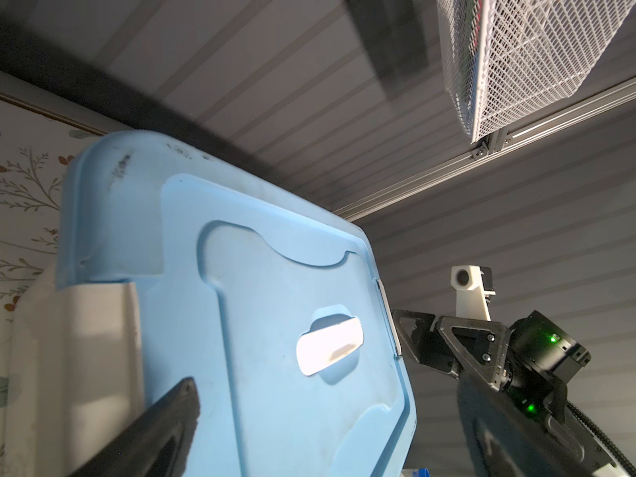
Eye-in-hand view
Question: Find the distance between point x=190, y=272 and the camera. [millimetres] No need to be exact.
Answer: About 131 mm

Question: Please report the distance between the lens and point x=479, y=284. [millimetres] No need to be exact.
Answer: About 356 mm

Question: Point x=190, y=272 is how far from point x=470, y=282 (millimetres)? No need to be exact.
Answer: About 353 mm

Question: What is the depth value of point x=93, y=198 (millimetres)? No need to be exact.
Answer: About 107 mm

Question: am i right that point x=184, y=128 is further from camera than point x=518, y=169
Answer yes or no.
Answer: No

